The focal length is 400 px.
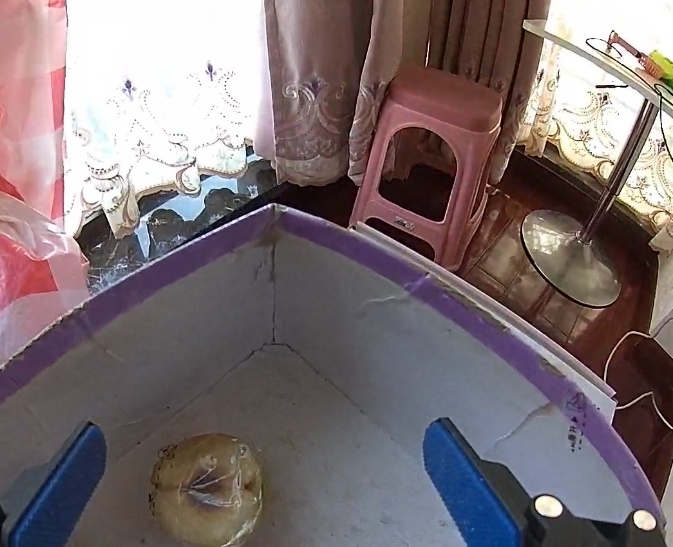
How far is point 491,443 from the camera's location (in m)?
0.176

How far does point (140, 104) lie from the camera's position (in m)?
0.816

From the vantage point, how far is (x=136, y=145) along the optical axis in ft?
2.870

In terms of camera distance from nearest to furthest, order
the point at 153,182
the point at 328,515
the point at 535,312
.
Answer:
the point at 328,515 → the point at 153,182 → the point at 535,312

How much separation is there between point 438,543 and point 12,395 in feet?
0.766

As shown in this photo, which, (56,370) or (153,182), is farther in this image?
(153,182)

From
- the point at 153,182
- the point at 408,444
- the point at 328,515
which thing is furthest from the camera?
the point at 153,182

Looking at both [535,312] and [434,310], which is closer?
[434,310]

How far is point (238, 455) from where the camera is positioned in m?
0.180

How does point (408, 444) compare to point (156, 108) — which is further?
point (156, 108)

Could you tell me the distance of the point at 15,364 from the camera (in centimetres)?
11.6

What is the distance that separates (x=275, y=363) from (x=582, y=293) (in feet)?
4.039

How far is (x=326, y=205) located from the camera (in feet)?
3.998

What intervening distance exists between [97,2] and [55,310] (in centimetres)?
80.6

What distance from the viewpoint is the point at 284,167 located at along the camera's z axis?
1088 millimetres

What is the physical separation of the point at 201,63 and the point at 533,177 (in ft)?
4.235

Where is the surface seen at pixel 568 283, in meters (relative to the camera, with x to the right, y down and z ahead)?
(0.772, 0.013, 1.152)

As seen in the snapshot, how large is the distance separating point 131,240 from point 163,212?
127mm

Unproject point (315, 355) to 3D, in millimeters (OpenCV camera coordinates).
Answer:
(-12, 51, 245)

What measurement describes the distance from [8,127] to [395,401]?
1.134 ft

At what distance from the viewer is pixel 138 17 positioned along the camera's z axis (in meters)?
0.657

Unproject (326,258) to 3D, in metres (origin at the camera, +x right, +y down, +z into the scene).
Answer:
(-0.005, -0.007, 0.186)

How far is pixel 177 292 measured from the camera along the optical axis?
167 mm
